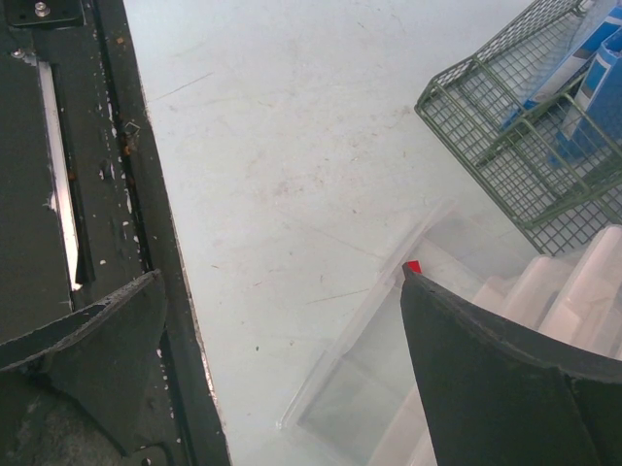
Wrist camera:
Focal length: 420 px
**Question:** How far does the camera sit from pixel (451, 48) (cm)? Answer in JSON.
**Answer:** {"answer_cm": 51.1}

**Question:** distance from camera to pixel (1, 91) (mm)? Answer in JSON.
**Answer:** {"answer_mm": 374}

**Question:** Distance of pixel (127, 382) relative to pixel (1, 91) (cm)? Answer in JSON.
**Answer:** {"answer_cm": 39.9}

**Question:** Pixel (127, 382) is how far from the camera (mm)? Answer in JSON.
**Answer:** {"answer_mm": 108}

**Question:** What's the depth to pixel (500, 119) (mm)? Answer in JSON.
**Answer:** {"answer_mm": 482}

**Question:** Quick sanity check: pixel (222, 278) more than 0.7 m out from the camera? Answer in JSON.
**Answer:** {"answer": false}

